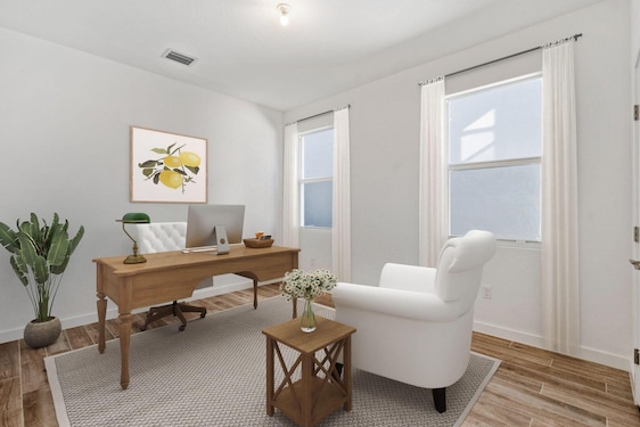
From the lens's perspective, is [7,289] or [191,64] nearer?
[7,289]

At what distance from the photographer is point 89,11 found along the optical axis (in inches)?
97.5

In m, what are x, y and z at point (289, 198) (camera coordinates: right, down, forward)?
(-0.48, -0.24, 4.91)

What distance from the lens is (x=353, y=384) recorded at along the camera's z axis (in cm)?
208

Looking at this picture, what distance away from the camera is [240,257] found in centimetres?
261

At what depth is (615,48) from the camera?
7.62 ft

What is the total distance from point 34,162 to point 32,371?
185 centimetres

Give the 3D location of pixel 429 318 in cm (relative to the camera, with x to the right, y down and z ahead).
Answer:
(60, 56, 167)

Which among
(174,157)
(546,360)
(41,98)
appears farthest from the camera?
(174,157)

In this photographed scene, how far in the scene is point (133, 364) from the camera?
2333 millimetres

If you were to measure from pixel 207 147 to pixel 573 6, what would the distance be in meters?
4.01

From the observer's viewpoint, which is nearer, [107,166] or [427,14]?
[427,14]

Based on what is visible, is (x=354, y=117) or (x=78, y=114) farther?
(x=354, y=117)

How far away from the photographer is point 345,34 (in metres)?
2.82

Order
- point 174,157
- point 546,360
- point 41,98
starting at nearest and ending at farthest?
point 546,360 < point 41,98 < point 174,157

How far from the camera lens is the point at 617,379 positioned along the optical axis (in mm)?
2157

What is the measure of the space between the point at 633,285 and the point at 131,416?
3.29 meters

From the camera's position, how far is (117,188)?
3.38 meters

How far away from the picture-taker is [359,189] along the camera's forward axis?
4.04 metres

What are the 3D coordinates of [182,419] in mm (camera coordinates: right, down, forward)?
(-769, 1153, 1731)

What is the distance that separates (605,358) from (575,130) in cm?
178

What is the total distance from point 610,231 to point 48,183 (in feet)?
16.1

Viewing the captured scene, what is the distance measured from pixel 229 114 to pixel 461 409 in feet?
13.9
